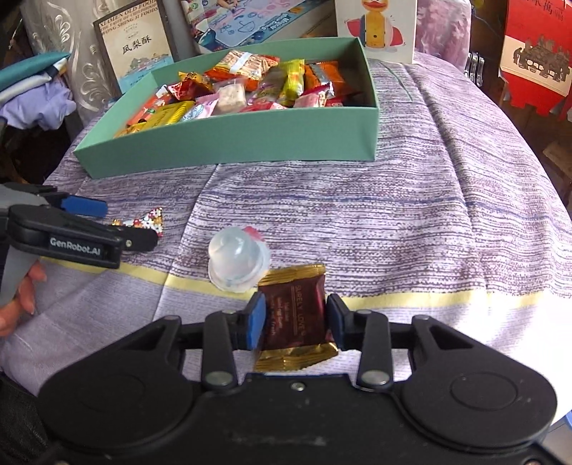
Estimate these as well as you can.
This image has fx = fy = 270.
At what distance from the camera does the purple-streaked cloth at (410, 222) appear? Maybe 0.196 metres.
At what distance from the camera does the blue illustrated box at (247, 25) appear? Maybe 0.407 metres.
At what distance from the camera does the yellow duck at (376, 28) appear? Maybe 0.335 metres.
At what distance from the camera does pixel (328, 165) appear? Maybe 0.242 metres.
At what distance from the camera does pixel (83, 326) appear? Maybe 0.176 metres.
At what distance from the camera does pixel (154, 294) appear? Maybe 0.188 metres.
